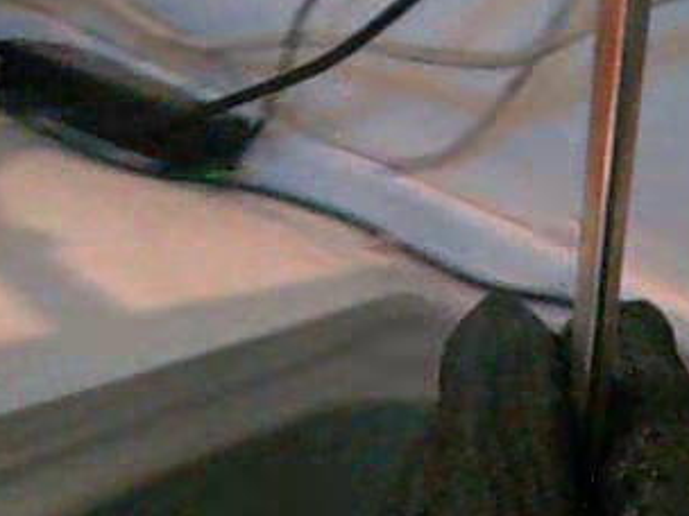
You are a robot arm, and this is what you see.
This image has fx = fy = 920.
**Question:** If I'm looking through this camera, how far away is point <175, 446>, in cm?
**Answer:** 25.4 cm.

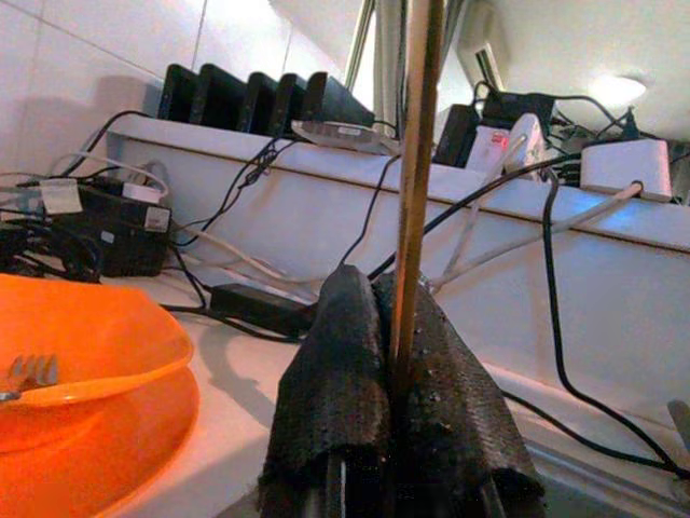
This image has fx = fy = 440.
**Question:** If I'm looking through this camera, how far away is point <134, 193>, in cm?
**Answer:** 59.8 cm.

